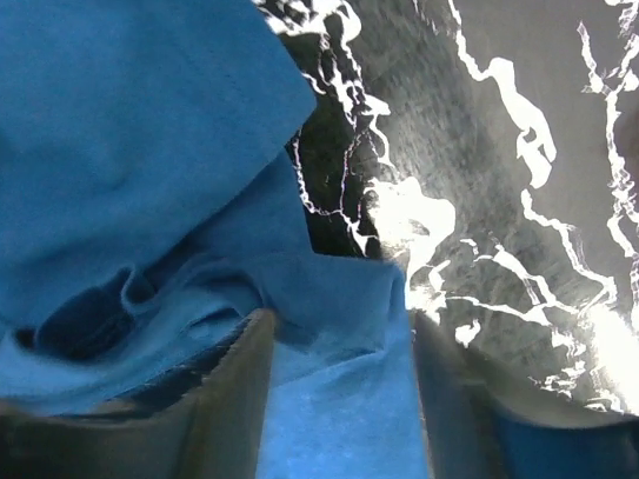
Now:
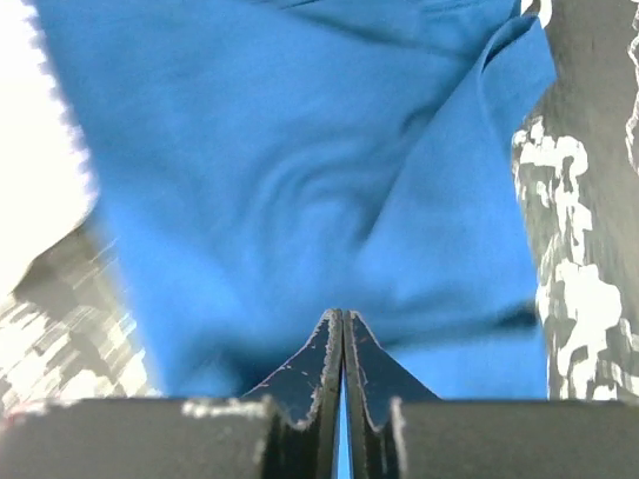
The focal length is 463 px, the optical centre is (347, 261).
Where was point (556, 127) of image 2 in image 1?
out of view
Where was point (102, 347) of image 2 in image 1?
out of view
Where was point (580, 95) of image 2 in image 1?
out of view
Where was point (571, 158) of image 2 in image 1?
[338, 26]
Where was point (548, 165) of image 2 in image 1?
[310, 43]
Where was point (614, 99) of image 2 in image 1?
out of view
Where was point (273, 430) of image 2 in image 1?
on the gripper
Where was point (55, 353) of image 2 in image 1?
out of view
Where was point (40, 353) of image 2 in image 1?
out of view
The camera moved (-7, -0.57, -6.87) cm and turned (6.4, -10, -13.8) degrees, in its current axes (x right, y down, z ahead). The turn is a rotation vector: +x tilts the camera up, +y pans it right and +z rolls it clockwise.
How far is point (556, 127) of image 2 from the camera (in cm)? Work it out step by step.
Match in image 1: out of view, so can't triangulate
Depth ≈ 22.4 cm
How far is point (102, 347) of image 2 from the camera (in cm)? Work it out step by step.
Match in image 1: out of view, so can't triangulate
Depth ≈ 29.1 cm
